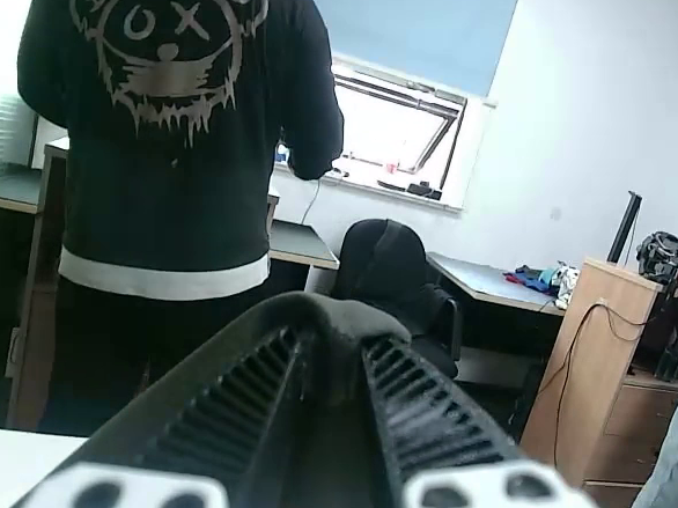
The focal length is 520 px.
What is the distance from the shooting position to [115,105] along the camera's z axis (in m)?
0.799

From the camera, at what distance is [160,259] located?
2.885 ft

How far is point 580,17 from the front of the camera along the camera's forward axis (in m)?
2.355

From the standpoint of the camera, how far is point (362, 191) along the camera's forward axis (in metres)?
2.456

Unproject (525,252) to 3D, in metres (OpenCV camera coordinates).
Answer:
(0.940, -0.006, 2.590)

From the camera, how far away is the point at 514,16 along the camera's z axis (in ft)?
7.633

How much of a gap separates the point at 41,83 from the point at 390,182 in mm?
1775

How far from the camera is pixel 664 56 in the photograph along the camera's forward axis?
2428mm

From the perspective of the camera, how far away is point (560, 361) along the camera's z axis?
6.156 feet

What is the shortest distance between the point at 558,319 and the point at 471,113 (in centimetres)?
102.1

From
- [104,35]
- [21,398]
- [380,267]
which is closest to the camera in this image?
[104,35]

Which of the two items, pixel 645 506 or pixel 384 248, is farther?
pixel 384 248

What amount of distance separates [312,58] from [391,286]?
1366mm

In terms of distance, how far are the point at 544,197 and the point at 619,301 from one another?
0.967 metres

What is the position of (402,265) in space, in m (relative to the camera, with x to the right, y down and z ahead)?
(0.260, 0.048, 2.136)

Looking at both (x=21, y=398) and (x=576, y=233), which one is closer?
(x=21, y=398)

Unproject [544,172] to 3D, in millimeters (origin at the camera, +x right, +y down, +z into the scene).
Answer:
(1002, -395, 2508)

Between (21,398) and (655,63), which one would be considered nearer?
(21,398)

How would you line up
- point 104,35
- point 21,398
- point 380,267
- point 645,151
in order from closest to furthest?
point 104,35, point 21,398, point 380,267, point 645,151

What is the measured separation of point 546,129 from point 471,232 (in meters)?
0.602

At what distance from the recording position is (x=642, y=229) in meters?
2.627

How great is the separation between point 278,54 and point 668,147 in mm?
2441

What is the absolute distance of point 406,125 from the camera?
7.904ft
